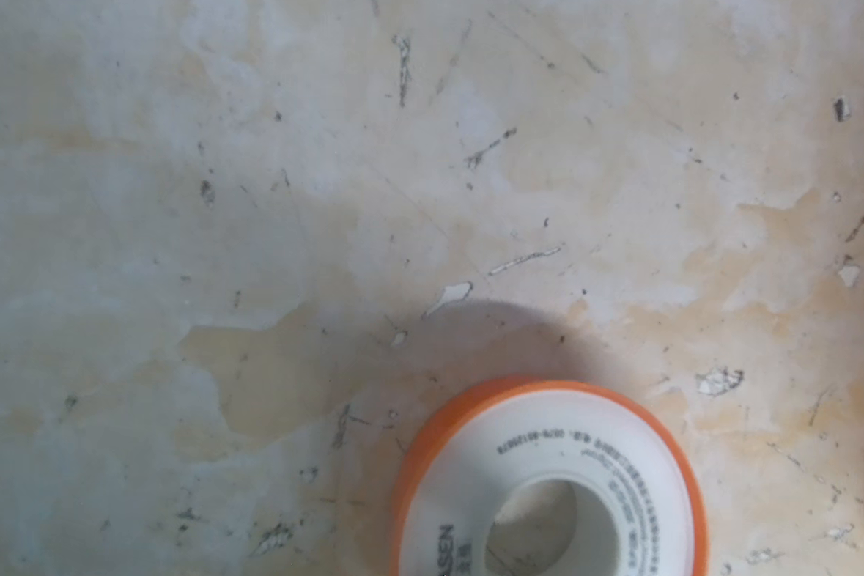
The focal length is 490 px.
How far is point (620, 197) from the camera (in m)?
0.13
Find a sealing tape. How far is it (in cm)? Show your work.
Pixel: (520, 431)
Endpoints: (392, 555), (706, 561)
Apparent span = √((706 - 392)² + (561 - 555)²) = 314 px
Real span ≈ 7.0 cm
Distance = focal length · real span / apparent span = 490 · 7.0 / 314 = 10.9 cm
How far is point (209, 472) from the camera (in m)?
0.12
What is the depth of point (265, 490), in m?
0.12
